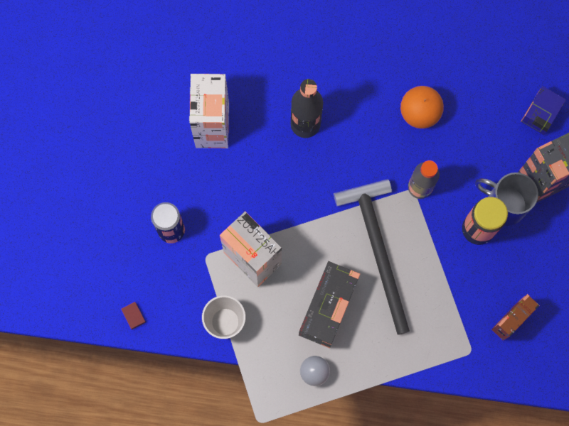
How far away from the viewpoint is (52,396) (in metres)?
2.860

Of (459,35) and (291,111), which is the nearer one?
(291,111)

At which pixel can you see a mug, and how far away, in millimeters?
(513, 194), 2355 millimeters

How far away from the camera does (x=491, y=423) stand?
2.853m

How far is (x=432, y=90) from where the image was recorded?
2.336 m

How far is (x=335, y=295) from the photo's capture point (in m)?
2.239

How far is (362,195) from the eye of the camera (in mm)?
2329

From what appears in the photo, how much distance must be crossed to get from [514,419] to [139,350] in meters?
1.026

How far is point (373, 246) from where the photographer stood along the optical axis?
2.313 meters

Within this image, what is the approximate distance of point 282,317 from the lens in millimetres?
2302

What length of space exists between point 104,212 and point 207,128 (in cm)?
28.2

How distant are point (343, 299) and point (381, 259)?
12.4cm

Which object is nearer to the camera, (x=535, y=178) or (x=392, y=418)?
(x=535, y=178)

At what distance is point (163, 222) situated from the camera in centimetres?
220.5

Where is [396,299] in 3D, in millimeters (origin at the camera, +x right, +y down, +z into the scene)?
(214, 165, 2286)

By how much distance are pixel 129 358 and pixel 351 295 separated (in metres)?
0.835

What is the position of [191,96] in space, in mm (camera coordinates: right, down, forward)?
(-171, -215, 2213)

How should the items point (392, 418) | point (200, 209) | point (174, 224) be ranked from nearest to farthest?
point (174, 224) < point (200, 209) < point (392, 418)

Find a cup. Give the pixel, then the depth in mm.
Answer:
(223, 317), 2297 mm
